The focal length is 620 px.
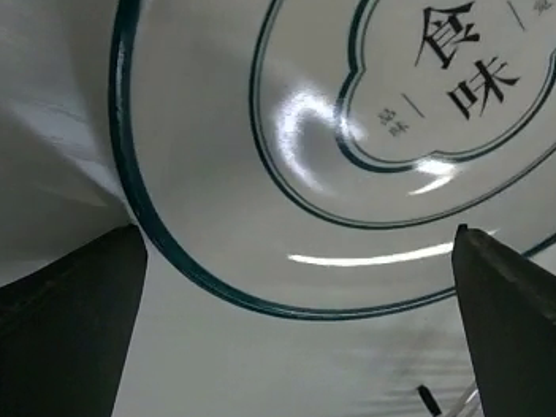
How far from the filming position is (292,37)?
13.4 centimetres

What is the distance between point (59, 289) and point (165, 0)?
0.055m

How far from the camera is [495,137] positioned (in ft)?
0.638

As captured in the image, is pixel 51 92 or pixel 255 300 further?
pixel 255 300

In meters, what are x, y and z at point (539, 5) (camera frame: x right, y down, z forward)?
(0.073, -0.057, 0.165)

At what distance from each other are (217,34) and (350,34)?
0.034 metres

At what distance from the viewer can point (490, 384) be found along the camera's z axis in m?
0.117

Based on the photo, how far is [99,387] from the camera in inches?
4.89

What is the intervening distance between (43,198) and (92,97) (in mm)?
24

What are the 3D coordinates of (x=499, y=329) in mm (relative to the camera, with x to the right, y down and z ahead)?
(40, 21, 110)

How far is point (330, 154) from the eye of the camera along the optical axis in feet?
0.534

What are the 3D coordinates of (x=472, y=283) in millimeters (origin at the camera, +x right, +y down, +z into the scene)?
(40, 15, 127)

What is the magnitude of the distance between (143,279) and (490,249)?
0.263 ft

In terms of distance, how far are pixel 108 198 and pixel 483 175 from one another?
0.414 ft

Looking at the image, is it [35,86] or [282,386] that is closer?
[35,86]

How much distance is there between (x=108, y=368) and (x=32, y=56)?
0.062 m

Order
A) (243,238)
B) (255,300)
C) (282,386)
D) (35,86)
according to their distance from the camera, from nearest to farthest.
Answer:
1. (35,86)
2. (243,238)
3. (255,300)
4. (282,386)

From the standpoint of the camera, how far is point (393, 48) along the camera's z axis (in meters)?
0.150

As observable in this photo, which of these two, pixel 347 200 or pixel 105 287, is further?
pixel 347 200

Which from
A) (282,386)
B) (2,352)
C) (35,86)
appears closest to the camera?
(2,352)

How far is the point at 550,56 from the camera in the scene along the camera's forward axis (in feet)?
0.596

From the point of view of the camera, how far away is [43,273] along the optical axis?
0.114 metres

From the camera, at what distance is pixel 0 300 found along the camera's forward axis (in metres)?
0.101
